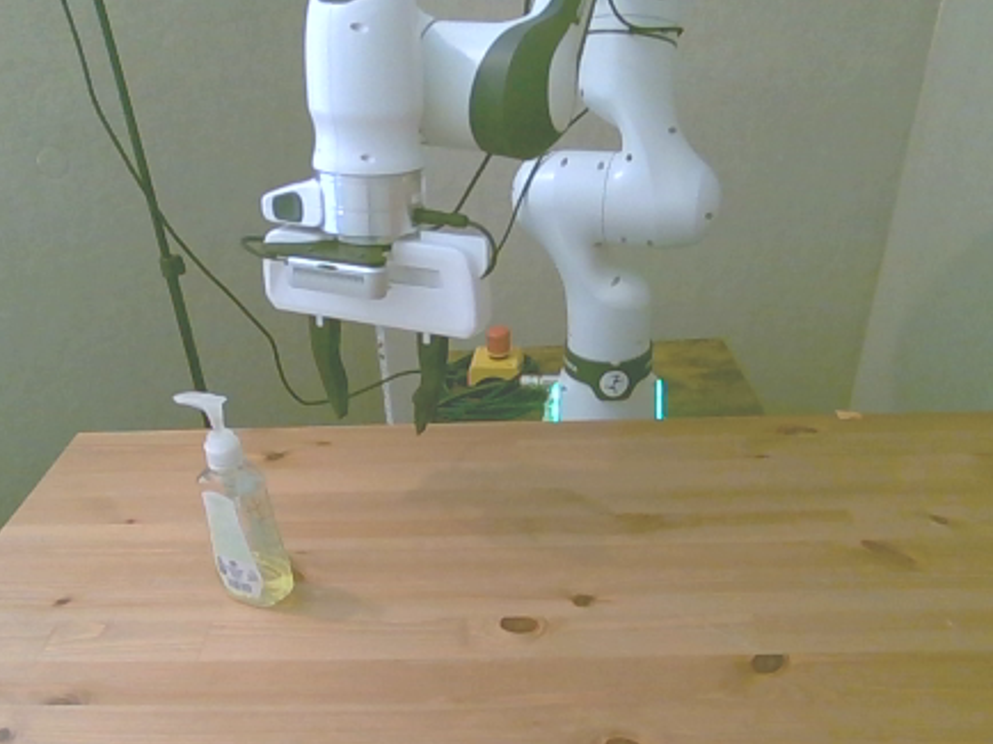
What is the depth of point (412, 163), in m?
0.685
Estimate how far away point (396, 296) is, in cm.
72.9
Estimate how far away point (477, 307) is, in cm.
71.4
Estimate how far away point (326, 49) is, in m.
0.630
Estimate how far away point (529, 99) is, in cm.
66.9
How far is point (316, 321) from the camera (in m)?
0.782
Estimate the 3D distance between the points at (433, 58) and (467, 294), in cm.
17.9
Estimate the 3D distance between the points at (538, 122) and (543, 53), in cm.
4.7
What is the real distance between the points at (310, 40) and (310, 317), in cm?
22.4
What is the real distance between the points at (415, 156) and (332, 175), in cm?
6.5
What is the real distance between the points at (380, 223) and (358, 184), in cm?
3.3
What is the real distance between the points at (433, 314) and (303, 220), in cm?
12.6
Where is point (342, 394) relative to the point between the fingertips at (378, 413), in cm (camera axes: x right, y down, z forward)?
-3.5, -1.8, 1.2
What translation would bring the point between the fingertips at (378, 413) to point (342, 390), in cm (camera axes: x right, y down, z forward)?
-3.5, -2.2, 1.0
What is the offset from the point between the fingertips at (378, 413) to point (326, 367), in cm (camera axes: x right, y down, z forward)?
-4.5, -3.9, -1.4
